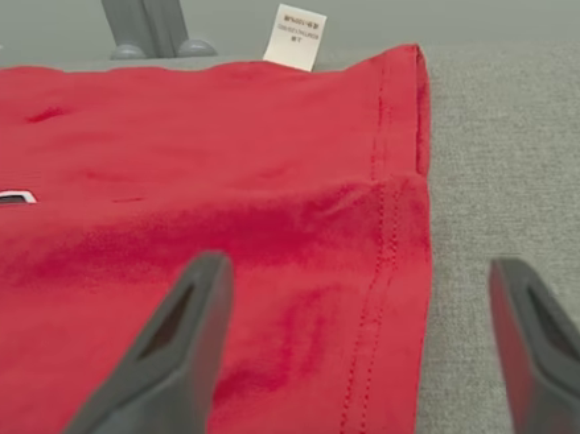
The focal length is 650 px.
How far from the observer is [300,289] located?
0.196m

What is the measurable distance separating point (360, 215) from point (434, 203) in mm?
47

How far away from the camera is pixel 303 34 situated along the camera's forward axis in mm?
337

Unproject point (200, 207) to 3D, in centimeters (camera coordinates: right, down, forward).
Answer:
(-2.9, -0.3, 21.6)

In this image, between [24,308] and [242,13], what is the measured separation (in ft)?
1.656

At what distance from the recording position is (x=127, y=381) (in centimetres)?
7.9

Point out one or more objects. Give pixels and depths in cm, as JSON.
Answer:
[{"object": "label", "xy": [295, 37], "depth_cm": 33.7}]

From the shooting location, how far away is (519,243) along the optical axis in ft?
0.727

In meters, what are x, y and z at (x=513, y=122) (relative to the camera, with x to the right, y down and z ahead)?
(0.099, -0.042, 0.281)

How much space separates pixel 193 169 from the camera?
268mm

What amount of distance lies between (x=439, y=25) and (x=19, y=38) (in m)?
0.431

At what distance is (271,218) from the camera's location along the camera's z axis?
0.212 meters

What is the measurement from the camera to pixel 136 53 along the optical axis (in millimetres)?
689

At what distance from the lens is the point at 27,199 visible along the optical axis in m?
0.259

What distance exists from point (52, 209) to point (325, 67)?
0.565 ft

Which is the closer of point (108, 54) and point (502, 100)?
point (502, 100)

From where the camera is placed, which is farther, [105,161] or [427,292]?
[105,161]

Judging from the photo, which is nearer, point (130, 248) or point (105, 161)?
point (130, 248)
